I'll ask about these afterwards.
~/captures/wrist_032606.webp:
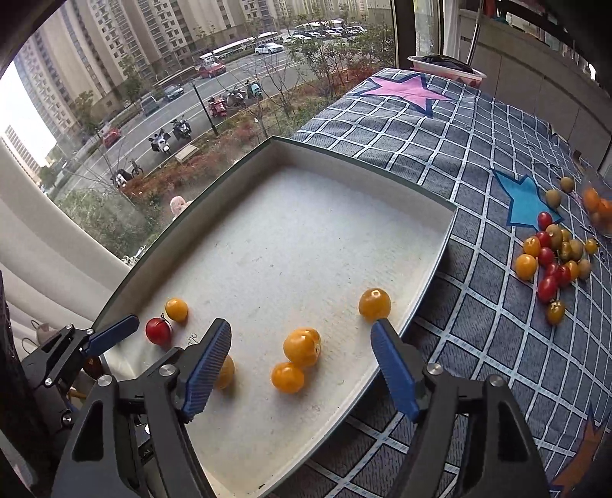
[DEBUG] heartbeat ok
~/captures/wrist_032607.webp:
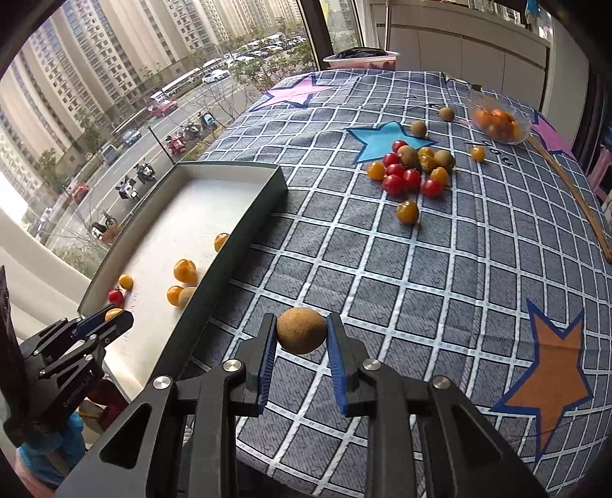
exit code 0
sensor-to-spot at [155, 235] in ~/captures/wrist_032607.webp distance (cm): 29.2
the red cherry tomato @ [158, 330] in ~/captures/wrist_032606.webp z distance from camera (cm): 16.2
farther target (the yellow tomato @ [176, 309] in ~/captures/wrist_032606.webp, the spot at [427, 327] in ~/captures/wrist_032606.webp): yellow tomato @ [176, 309] in ~/captures/wrist_032606.webp
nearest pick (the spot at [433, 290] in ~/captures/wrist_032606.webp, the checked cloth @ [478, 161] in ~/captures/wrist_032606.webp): spot at [433, 290] in ~/captures/wrist_032606.webp
